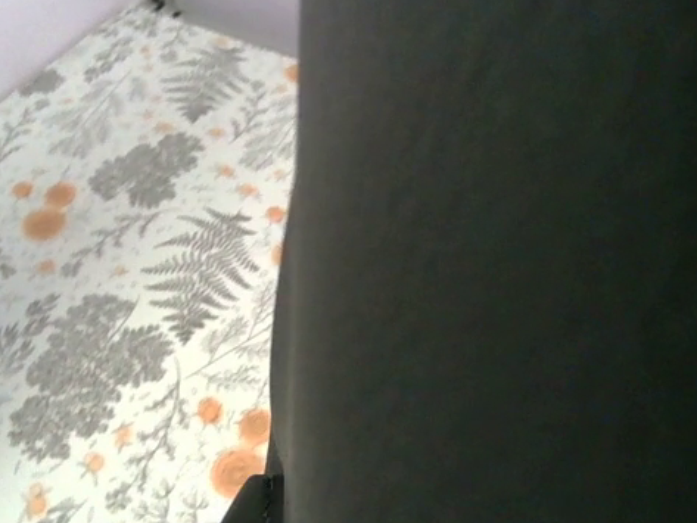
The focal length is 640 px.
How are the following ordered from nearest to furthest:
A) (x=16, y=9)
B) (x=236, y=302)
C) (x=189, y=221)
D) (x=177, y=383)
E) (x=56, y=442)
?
(x=56, y=442) → (x=177, y=383) → (x=236, y=302) → (x=189, y=221) → (x=16, y=9)

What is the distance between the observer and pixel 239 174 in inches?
25.90

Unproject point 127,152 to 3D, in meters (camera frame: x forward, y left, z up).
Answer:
(0.655, 0.234, 0.115)

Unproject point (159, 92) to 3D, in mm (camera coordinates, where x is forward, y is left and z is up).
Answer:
(727, 220, 196)

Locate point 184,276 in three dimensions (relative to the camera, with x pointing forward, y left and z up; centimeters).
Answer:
(56.6, 14.9, -1.3)

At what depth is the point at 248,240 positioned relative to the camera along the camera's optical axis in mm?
603

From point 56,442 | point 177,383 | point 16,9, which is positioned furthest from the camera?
point 16,9

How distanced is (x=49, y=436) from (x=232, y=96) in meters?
0.44

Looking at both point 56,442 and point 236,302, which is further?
point 236,302

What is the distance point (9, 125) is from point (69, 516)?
0.44 metres

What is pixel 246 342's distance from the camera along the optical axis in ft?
1.74

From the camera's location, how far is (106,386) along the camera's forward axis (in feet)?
1.59

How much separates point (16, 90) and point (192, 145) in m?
0.22

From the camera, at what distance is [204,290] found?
558 mm

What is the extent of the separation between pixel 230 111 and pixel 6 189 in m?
0.26

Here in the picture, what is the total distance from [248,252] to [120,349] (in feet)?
0.49

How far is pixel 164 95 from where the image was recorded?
28.55 inches

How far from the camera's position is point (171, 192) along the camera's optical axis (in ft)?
2.06

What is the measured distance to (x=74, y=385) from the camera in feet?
1.58

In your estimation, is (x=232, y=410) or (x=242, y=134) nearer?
(x=232, y=410)

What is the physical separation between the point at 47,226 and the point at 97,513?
0.927 ft

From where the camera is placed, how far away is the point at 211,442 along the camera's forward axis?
0.47m

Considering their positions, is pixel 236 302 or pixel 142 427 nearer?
pixel 142 427
